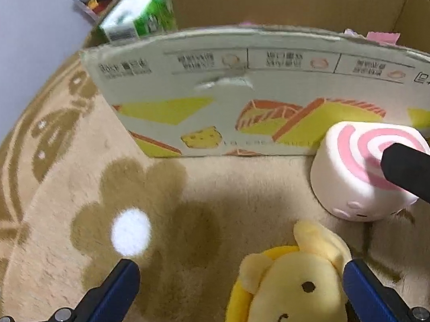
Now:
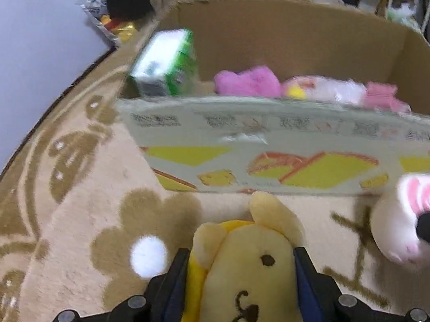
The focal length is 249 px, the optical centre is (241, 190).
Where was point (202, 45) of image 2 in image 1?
[185, 6]
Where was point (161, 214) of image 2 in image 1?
[144, 184]
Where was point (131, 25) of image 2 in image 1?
hidden
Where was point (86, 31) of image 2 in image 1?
[73, 17]
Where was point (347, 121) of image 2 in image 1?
[347, 56]
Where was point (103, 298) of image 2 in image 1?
[82, 281]
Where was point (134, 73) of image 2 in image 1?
[103, 24]
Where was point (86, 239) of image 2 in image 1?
[66, 218]
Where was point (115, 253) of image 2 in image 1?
[95, 230]
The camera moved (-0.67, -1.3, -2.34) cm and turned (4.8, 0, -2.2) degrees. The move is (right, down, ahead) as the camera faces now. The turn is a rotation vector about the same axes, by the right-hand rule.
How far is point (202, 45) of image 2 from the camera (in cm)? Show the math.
In image 1: (185, 6)
Lens distortion: too large to triangulate
Estimated depth ~ 22.1 cm
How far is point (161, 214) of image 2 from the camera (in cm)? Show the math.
In image 1: (144, 184)
Lens distortion: too large to triangulate
Estimated depth ~ 20.3 cm
